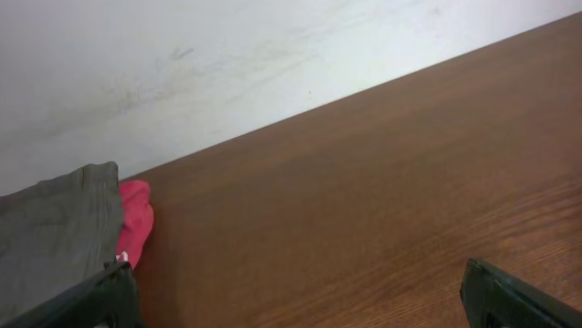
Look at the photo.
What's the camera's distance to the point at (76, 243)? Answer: 369 mm
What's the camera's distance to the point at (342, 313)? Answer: 275 mm
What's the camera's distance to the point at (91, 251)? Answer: 355 mm
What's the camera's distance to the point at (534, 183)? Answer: 327 mm
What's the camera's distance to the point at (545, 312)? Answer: 63 mm
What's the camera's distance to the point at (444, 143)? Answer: 427 mm
